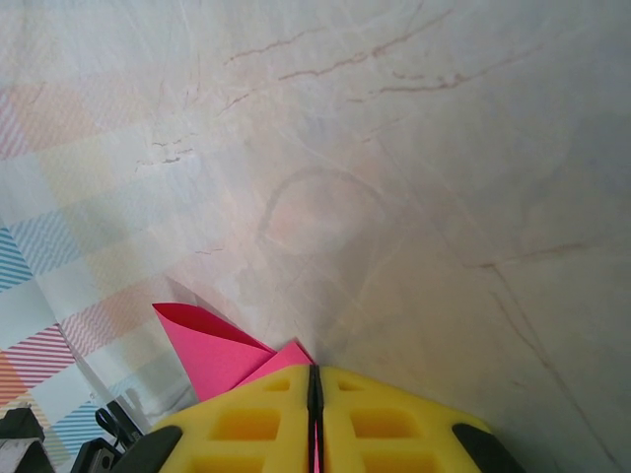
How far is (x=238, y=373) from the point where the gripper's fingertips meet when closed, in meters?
0.037

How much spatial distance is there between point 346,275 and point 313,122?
1.09 inches

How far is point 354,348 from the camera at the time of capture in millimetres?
79

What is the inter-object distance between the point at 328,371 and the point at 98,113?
105 millimetres

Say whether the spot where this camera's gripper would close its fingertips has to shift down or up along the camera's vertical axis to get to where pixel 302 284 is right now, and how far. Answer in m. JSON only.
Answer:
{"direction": "up", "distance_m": 0.025}

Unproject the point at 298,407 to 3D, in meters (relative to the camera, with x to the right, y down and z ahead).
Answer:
(-0.002, 0.030, 0.068)

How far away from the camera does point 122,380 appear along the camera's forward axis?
1.161ft

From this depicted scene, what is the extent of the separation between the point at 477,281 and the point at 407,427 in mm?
32

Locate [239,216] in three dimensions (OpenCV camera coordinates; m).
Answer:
(-0.016, -0.005, 0.088)

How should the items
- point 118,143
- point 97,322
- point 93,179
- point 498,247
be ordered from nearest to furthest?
point 498,247 < point 118,143 < point 93,179 < point 97,322

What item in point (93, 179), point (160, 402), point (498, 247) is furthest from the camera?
point (160, 402)

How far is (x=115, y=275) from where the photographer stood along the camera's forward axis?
19.6cm

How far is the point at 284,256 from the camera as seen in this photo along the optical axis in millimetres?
82

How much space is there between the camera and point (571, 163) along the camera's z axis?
0.039 metres

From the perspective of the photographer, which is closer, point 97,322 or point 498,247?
point 498,247

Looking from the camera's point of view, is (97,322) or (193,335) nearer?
(193,335)

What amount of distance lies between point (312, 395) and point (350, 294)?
0.076 feet

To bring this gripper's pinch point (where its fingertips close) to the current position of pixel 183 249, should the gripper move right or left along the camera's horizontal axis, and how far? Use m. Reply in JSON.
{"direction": "left", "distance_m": 0.041}

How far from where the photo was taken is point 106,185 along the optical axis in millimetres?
144

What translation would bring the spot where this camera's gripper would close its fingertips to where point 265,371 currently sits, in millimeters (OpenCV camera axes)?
(-14, 2, 14)

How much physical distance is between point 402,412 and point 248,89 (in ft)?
0.206

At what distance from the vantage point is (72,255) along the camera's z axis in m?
0.257

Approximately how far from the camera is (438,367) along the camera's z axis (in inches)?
2.56

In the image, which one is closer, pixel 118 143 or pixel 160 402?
pixel 118 143

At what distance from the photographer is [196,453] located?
5.6cm

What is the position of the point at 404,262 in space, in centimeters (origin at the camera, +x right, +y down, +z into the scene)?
(1.5, 0.4, 6.0)

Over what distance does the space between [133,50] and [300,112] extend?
54mm
